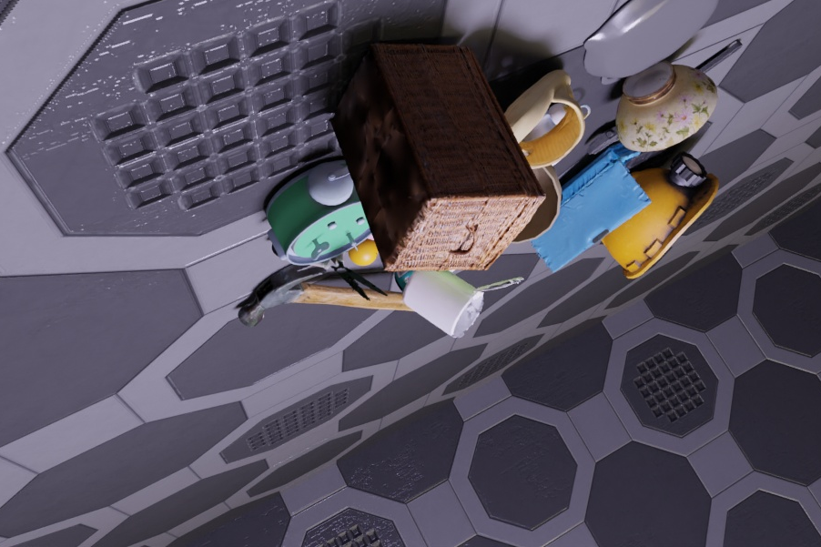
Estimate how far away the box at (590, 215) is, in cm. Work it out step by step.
Endpoints: (532, 245), (640, 154)
True size ~ 23.1 cm
Size in the image = sqrt((640 - 532)**2 + (245 - 154)**2) = 141 px
Focal length ~ 840 px
Distance from the camera = focal length * true size / size in the image = 840 * 23.1 / 141 = 137.6 cm
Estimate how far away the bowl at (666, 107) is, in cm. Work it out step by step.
Endpoints: (617, 106), (716, 106)
True size ~ 13.0 cm
Size in the image = 716 - 617 = 99 px
Distance from the camera = focal length * true size / size in the image = 840 * 13.0 / 99 = 110.3 cm
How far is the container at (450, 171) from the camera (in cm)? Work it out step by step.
Endpoints: (394, 43), (479, 270)
True size ~ 22.1 cm
Size in the image = sqrt((479 - 394)**2 + (270 - 43)**2) = 242 px
Distance from the camera = focal length * true size / size in the image = 840 * 22.1 / 242 = 76.7 cm
